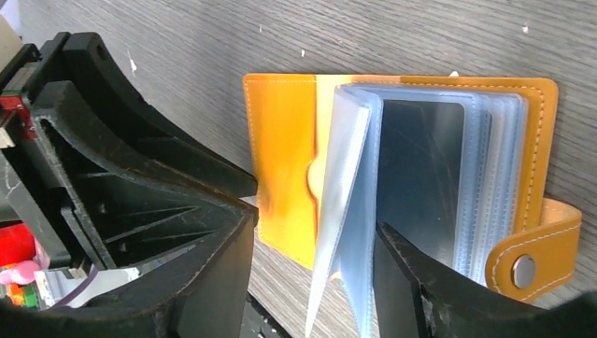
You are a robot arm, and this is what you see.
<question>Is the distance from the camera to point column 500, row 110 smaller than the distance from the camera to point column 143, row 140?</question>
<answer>Yes.</answer>
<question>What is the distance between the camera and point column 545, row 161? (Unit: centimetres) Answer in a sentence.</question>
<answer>Point column 545, row 161 lies at roughly 13.0 cm from the camera.</answer>
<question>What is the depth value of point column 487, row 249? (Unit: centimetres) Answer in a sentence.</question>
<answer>Measured from the camera, point column 487, row 249 is 13.7 cm away.</answer>
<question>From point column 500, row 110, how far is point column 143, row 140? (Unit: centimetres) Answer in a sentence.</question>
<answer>The distance of point column 500, row 110 from point column 143, row 140 is about 17.2 cm.</answer>
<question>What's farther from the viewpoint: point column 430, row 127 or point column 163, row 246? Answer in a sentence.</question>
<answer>Between point column 430, row 127 and point column 163, row 246, the more distant from the lens is point column 163, row 246.</answer>
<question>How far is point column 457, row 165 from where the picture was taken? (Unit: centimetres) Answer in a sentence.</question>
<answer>The z-distance from the camera to point column 457, row 165 is 13.6 cm.</answer>
